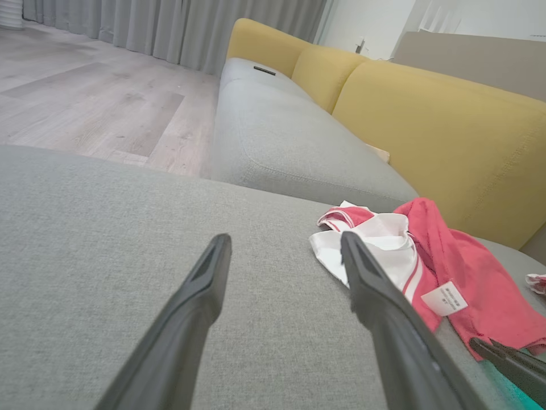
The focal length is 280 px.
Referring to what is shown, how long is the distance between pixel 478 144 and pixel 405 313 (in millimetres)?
831

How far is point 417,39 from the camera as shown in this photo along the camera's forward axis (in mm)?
1506

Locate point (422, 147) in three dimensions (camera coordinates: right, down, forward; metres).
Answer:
(0.485, -0.187, 0.882)

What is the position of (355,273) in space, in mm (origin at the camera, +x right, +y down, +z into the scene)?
(25, 21, 83)

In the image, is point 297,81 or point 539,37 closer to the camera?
point 539,37

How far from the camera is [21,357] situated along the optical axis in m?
0.15

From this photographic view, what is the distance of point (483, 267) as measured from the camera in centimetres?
30.7

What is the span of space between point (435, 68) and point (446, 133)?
75.6 cm

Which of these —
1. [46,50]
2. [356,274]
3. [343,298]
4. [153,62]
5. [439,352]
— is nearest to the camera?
[439,352]

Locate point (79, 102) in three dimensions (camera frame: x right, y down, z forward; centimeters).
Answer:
(-98.1, -52.3, 144.6)

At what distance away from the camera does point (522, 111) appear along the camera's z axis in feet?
2.09

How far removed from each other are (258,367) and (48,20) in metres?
4.06

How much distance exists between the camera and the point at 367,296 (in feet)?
0.25

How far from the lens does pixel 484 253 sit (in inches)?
12.60

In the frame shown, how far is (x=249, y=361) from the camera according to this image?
0.18 meters

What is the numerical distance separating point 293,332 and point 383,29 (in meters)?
2.20

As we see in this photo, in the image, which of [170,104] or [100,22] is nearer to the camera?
[170,104]

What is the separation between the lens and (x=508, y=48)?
98.2cm

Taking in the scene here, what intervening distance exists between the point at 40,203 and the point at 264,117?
2.230ft

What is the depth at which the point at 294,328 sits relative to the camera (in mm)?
211

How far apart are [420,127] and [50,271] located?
101.7cm

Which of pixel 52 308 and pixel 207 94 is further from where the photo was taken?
pixel 207 94

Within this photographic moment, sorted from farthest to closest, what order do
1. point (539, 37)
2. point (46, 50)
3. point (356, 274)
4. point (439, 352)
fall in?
point (46, 50), point (539, 37), point (356, 274), point (439, 352)
